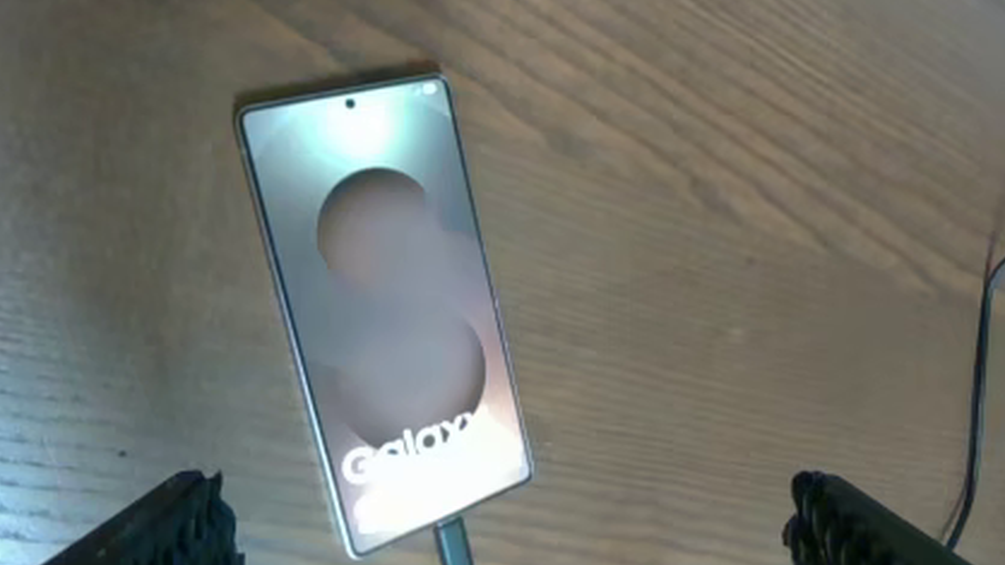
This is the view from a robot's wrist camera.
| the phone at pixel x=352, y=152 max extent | 15.9 centimetres. |
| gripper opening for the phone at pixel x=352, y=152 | 7.6 centimetres. |
